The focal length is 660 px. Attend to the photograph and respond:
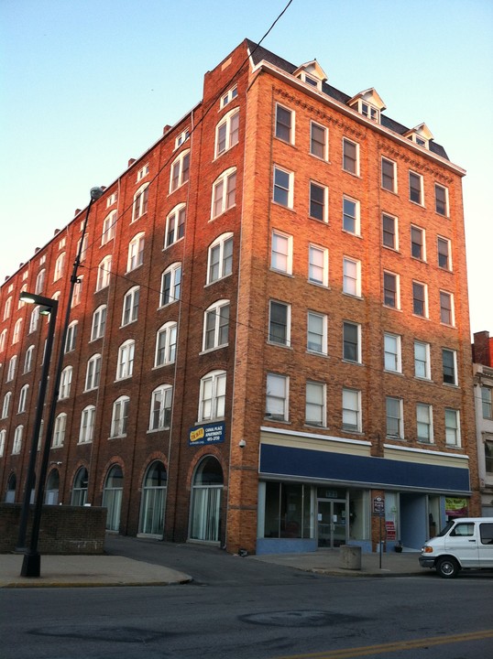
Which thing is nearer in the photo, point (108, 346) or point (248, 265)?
point (248, 265)

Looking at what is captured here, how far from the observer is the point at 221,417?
90.2 feet

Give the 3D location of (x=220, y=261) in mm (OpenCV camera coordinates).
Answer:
(-1201, -3138, 30375)

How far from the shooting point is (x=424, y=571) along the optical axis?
21969 mm

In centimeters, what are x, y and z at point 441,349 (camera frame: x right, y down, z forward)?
(1045, 106, 3547)

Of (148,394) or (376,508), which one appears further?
(148,394)

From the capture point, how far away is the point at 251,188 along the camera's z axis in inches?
1141

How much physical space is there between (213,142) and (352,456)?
16837mm

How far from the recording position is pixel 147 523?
31391mm

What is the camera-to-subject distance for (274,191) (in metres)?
29.9

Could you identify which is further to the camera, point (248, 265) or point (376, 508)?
point (248, 265)

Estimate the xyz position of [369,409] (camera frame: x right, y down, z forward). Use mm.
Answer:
(5736, 3732, 30750)

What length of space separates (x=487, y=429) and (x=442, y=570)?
18503mm

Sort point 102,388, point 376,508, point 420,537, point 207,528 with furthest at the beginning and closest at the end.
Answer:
point 102,388, point 420,537, point 207,528, point 376,508

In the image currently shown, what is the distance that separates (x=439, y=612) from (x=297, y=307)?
18588mm

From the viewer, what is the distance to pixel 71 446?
41.2m

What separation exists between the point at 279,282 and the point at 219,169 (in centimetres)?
707

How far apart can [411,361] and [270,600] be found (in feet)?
73.6

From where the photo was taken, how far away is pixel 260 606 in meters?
12.1

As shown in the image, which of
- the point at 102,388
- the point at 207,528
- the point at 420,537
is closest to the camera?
the point at 207,528

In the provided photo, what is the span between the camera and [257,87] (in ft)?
99.1

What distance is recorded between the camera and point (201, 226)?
32.6 meters

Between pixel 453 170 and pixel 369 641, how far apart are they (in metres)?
35.0
